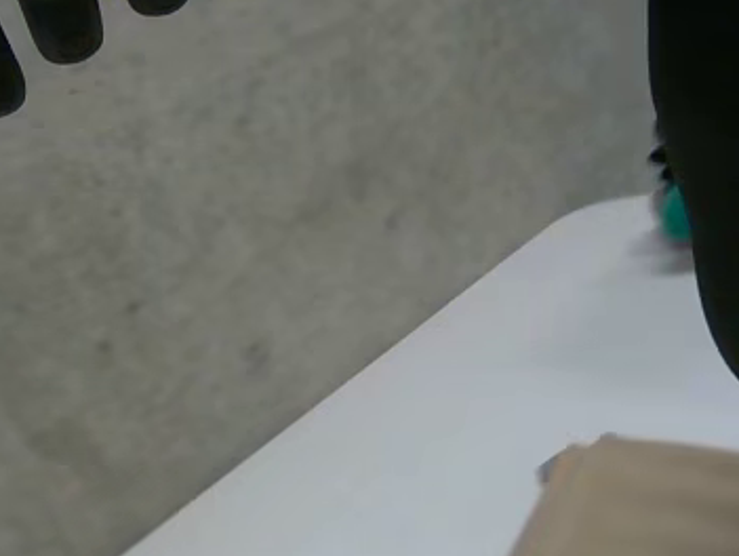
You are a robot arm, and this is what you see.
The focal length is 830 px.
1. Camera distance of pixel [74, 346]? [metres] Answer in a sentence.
The range from the camera to pixel [74, 346] is 0.644 m.
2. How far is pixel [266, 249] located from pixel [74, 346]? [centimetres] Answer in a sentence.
The vector from pixel [266, 249] to pixel [74, 346] has a length of 19.4 cm.
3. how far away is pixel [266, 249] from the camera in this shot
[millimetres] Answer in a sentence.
Looking through the camera, pixel [266, 249] is about 751 mm away.
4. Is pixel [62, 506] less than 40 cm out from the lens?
No.
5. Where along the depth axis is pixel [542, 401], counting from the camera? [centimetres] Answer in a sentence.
From the viewpoint of this photo, pixel [542, 401] is 56.4 cm away.
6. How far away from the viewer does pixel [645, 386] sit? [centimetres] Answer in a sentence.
The camera sees pixel [645, 386] at a depth of 52.1 cm.
